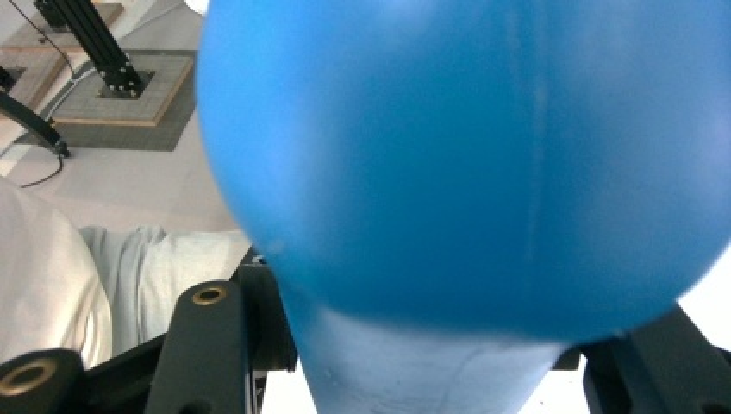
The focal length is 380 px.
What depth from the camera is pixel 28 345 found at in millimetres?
324

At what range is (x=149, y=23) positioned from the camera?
183.5 centimetres

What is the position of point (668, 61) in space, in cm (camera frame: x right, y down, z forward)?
(3.4, -1.6, 4.2)

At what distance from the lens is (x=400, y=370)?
0.065 m

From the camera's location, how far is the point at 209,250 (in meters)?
0.458

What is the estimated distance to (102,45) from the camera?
52.38 inches

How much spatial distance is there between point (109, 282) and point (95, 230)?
0.302 feet

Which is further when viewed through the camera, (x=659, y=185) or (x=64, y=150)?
(x=64, y=150)

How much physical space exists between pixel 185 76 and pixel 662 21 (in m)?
1.778

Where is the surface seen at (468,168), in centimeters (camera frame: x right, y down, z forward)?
(1.2, -0.5, 4.4)

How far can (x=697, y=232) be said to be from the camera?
48mm

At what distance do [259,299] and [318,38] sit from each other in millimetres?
59

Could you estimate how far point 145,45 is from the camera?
1.714 m

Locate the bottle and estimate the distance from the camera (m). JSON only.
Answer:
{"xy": [466, 163], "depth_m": 0.044}

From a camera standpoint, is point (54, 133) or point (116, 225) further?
point (54, 133)

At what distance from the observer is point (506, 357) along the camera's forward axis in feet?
0.203

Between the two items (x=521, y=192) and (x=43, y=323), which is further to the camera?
(x=43, y=323)

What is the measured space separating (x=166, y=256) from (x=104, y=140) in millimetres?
1204
